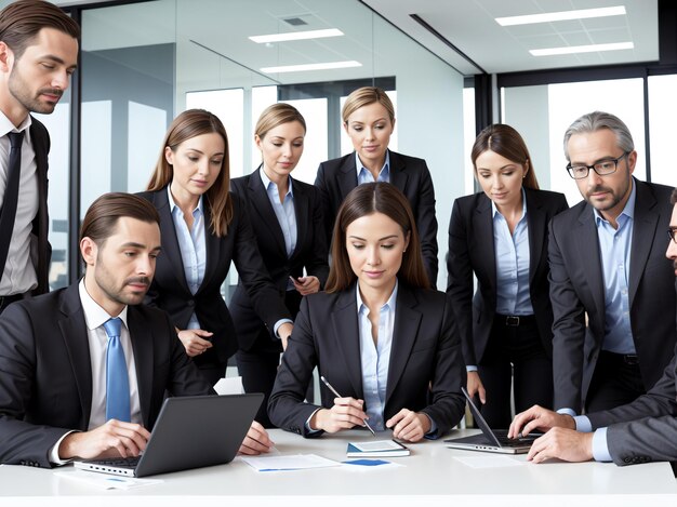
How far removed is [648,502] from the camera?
186cm

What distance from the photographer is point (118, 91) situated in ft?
19.8

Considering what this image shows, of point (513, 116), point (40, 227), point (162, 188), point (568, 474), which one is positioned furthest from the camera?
point (513, 116)

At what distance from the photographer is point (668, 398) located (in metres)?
2.72

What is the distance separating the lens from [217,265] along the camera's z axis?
351cm

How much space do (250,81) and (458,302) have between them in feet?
8.03

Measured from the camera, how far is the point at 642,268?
3098mm

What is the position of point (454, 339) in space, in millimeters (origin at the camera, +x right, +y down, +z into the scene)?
(387, 288, 3068)

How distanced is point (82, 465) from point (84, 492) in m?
0.23

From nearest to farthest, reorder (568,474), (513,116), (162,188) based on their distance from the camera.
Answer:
(568,474) → (162,188) → (513,116)

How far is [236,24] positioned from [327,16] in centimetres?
66

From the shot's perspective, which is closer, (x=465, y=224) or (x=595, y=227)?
(x=595, y=227)

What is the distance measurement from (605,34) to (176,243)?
612 cm

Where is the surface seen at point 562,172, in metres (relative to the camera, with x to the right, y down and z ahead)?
(2.40, -0.87, 9.86)

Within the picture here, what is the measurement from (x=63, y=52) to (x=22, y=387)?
1.06 meters

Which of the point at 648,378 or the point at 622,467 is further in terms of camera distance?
the point at 648,378

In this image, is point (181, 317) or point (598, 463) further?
point (181, 317)

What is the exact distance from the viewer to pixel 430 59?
8523 millimetres

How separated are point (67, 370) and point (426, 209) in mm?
1966

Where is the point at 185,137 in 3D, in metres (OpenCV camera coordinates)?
(-0.56, -0.43, 3.39)

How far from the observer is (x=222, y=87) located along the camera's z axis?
5.67 metres

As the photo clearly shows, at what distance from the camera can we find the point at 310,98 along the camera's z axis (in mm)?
5824

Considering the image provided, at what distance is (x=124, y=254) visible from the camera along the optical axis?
266 cm
